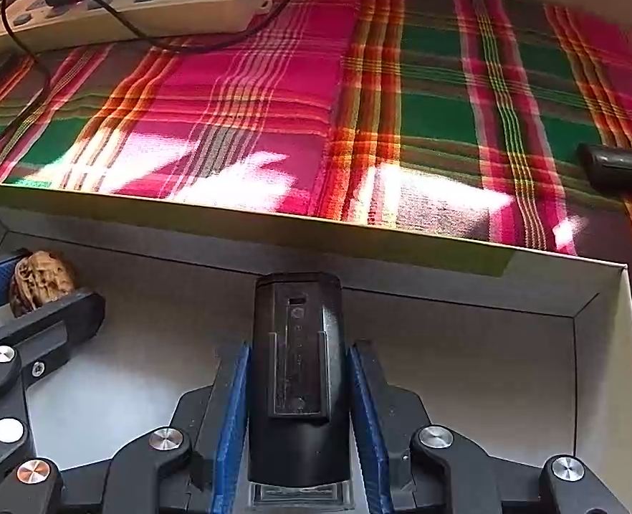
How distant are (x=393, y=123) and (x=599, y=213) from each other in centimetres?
10.4

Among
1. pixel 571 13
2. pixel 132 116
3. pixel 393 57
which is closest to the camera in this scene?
pixel 132 116

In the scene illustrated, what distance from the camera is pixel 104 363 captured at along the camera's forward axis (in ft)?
0.438

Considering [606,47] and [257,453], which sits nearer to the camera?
[257,453]

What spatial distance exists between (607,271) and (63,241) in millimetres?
194

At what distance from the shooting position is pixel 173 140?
0.632ft

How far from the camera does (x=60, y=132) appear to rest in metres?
0.203

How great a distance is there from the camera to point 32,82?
9.58 inches

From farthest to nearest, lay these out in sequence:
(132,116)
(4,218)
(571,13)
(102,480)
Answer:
(571,13)
(132,116)
(4,218)
(102,480)

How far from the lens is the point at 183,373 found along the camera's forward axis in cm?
13.2

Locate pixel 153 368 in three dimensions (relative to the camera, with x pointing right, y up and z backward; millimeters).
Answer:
(-52, -37, -133)

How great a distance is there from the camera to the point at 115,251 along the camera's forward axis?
0.156 metres

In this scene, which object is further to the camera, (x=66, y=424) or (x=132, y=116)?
(x=132, y=116)

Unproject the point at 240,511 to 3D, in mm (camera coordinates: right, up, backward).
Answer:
(-21, -73, -110)

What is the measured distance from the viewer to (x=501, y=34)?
0.808 feet

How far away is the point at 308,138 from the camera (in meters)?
0.190

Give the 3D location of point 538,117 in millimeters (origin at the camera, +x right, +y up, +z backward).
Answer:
(116, 71, -200)

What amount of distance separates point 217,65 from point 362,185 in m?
0.123

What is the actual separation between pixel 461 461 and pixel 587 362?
0.078 meters

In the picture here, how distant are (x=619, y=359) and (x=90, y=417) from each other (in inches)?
6.36

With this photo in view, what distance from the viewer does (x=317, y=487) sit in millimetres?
93

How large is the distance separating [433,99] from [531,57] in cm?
9.1

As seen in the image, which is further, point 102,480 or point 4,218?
point 4,218
